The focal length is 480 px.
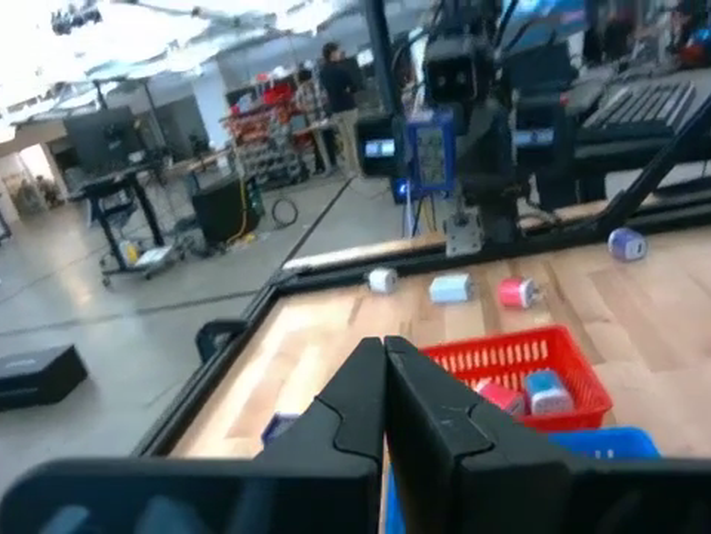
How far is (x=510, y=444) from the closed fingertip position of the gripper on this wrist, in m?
0.05

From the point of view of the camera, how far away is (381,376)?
0.08 meters

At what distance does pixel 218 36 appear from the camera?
190.92 inches

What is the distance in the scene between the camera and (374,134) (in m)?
0.47

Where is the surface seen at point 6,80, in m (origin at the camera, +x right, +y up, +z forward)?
(-3.508, 1.868, 4.664)

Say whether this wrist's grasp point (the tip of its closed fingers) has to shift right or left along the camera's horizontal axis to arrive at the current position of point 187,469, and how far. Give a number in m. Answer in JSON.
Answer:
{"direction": "left", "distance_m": 0.018}

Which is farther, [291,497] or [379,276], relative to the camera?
[379,276]

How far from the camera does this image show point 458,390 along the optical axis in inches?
3.04

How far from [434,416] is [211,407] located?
0.52 m

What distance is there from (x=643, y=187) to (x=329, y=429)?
0.72m

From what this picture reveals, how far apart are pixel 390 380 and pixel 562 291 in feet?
1.80

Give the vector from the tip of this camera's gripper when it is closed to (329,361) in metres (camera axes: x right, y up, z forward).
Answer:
(-0.038, -0.091, 0.457)

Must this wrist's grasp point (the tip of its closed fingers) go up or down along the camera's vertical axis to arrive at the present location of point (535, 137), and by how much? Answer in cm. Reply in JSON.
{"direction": "up", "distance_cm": 14.1}

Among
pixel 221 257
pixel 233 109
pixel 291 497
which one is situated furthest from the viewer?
pixel 233 109

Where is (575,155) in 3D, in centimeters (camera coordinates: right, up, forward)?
(42.4, 21.6, 94.0)

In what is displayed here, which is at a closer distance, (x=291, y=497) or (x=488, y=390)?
(x=291, y=497)

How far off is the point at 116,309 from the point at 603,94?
348.2cm

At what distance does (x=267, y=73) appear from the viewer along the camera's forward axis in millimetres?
4994

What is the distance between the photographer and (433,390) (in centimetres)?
7.7

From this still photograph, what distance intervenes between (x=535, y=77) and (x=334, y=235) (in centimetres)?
273.1

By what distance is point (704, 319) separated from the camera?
46.2 centimetres

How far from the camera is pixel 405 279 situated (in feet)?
2.39

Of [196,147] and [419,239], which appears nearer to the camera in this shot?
[419,239]

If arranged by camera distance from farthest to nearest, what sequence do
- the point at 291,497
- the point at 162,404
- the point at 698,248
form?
the point at 162,404 → the point at 698,248 → the point at 291,497

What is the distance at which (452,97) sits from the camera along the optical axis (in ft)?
1.44

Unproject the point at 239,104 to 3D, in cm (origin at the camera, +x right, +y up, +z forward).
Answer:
(-123.7, 171.7, 504.7)

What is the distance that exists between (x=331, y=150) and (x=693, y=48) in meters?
3.46
